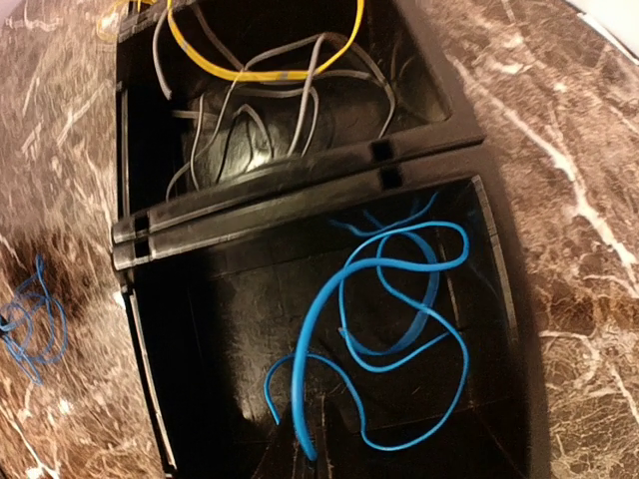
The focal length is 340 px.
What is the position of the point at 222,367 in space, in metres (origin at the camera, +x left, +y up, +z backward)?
(0.050, -0.072, -0.181)

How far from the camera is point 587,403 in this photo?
0.449 feet

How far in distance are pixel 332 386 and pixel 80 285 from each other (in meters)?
0.195

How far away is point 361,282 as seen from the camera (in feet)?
0.562

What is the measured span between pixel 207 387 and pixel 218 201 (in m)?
0.123

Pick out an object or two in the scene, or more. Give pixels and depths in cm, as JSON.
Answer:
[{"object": "tray", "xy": [301, 195], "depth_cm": 10.4}, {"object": "blue coil", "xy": [394, 310], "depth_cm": 16.6}]

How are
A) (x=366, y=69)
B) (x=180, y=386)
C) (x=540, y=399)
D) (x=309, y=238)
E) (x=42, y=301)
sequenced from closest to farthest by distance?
(x=540, y=399) → (x=309, y=238) → (x=180, y=386) → (x=366, y=69) → (x=42, y=301)

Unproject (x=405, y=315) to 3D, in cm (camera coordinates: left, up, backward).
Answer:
(-4.8, -3.8, -16.4)

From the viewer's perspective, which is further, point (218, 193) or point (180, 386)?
point (180, 386)

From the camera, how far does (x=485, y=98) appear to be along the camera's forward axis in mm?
174

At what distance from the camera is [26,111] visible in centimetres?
27.1

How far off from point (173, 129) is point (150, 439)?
209 mm

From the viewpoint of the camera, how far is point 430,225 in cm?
15.7

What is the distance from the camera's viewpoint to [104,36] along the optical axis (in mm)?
256

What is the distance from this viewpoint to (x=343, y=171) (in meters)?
0.103

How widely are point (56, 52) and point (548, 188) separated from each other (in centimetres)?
47.9

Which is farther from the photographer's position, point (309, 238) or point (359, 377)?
point (359, 377)

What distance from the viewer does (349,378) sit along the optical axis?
166mm
